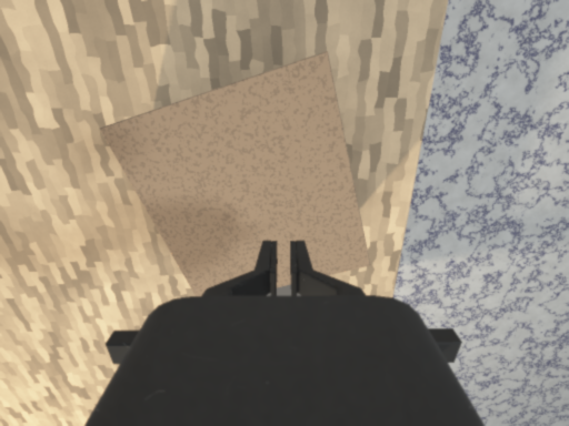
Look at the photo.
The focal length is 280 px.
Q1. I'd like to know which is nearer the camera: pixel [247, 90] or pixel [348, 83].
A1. Pixel [247, 90].

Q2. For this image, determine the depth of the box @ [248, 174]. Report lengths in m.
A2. Approx. 0.205 meters.

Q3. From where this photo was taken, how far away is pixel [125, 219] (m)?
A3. Approx. 0.318 meters.

